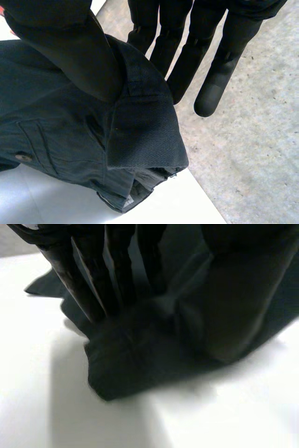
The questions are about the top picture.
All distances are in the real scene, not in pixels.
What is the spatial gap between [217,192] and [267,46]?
51.3cm

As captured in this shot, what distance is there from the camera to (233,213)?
2.061ft

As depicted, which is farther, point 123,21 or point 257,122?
point 123,21

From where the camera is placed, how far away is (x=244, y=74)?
1.948 ft

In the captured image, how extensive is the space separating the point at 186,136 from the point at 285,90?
0.349m

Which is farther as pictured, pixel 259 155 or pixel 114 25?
pixel 114 25

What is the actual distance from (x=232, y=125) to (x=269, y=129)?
107mm

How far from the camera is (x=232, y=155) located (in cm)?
62.2

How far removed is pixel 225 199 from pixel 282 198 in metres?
0.170

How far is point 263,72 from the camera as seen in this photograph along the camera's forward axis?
566 millimetres

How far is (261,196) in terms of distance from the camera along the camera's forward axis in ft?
1.915

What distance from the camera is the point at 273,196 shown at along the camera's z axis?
567 millimetres

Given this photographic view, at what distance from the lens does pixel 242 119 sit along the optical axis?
599mm

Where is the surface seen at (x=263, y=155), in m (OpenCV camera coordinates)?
(0.367, 0.141, 0.575)

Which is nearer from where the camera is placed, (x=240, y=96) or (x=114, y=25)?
(x=240, y=96)

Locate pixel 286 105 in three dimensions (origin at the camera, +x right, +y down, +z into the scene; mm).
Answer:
(409, -14, 539)

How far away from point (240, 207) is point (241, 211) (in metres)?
0.013

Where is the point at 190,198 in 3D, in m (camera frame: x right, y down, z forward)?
(0.138, 0.283, 0.587)

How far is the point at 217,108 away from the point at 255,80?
0.146 meters

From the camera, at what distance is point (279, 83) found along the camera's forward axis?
1.792 ft

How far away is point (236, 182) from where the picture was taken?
0.619 metres
